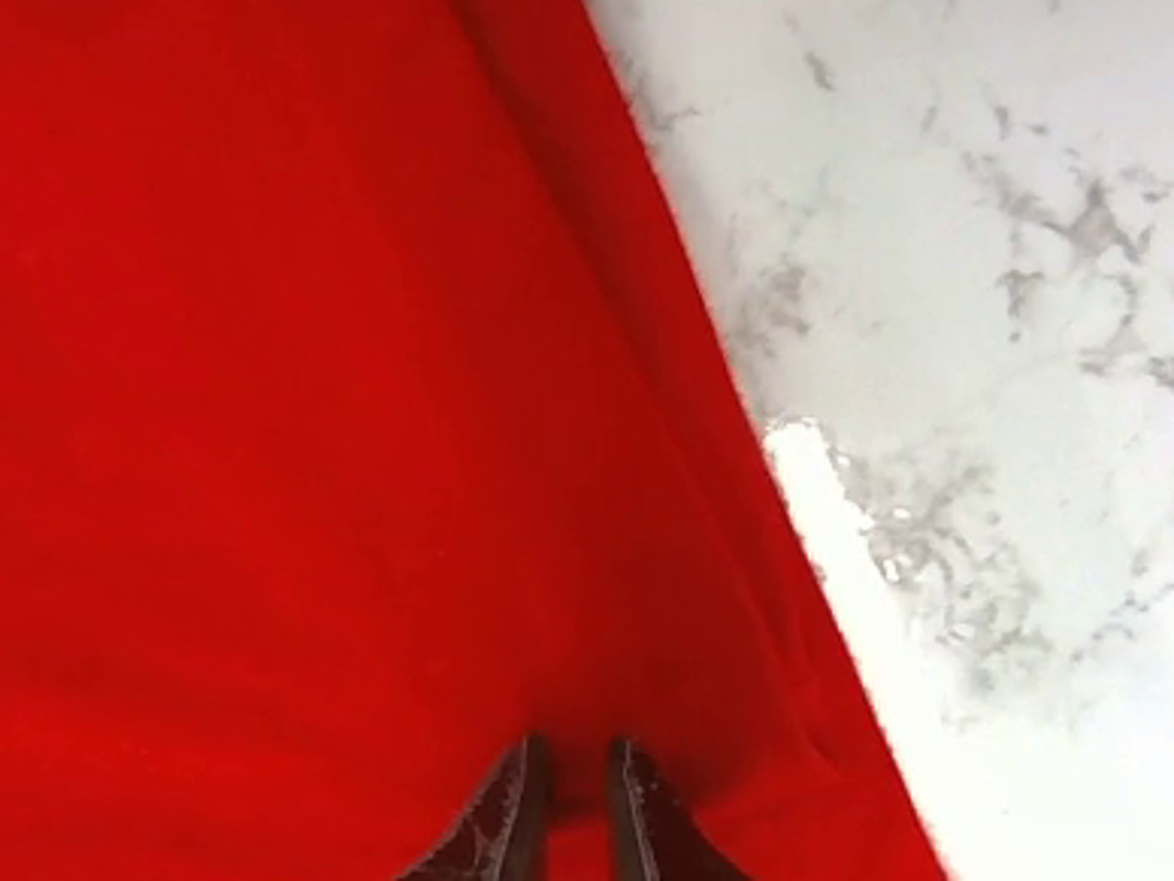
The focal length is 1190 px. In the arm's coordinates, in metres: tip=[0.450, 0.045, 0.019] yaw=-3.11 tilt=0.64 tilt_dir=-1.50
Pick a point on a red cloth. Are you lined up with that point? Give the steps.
Red cloth: pixel (183, 404)
Spot straight below the gripper: (576, 767)
Offset right in the picture: about -0.047 m
Offset up in the picture: about 0.046 m
Picture right, in the arm's axes = (cos(yaw), sin(yaw)) = (cos(-3.11), sin(-3.11)) = (-1.000, -0.032)
Picture up, in the arm's axes = (-sin(yaw), cos(yaw)) = (0.032, -1.000)
Move = offset right * picture right + offset up * picture up = -0.047 * (-1.000, -0.032) + 0.046 * (0.032, -1.000) = (0.048, -0.044) m
Goal = tip + move = (0.450, 0.045) + (0.048, -0.044) = (0.498, 0.001) m
Distance to move = sqrt(0.048^2 + (-0.044)^2) = 0.065 m
Lined up (within 0.02 m)? 0.065 >= 0.02, so no
